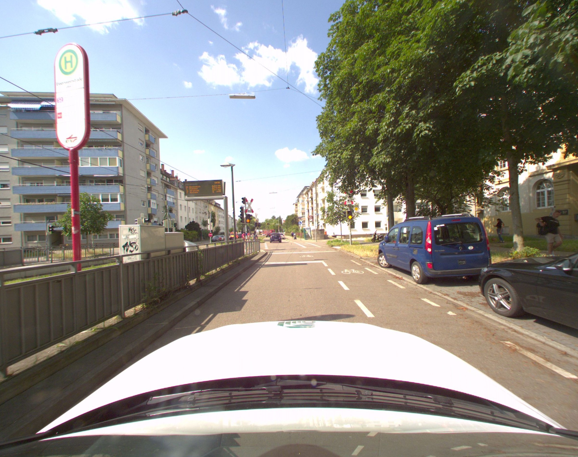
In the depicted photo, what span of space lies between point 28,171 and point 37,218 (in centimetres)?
697

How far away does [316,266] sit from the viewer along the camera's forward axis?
32.4ft

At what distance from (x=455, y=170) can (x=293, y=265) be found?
40.4 ft

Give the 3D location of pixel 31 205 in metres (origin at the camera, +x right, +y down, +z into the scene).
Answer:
(-38.10, -3.34, 35.51)

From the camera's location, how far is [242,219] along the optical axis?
1977cm

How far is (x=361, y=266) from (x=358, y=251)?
3.79 m

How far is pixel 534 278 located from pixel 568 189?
21061 mm

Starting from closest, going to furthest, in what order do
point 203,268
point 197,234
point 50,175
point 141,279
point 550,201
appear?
point 141,279 → point 203,268 → point 550,201 → point 50,175 → point 197,234

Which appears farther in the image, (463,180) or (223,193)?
(463,180)

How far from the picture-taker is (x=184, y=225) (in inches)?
2571

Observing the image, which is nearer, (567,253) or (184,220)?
(567,253)

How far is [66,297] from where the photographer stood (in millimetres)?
2732

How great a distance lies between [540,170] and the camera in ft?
61.0

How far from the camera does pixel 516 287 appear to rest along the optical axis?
3613 mm

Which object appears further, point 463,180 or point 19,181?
point 19,181

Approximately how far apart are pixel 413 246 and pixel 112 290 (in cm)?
689

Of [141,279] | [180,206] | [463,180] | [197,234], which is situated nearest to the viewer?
[141,279]

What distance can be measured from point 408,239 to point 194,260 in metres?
5.98

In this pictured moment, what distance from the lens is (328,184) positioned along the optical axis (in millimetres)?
17688

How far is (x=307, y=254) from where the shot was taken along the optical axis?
49.9 ft

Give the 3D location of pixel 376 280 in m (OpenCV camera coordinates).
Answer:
(2.68, 1.59, 7.13)

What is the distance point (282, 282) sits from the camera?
7.07 m

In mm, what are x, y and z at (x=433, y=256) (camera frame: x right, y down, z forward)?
(3691, 715, 5906)
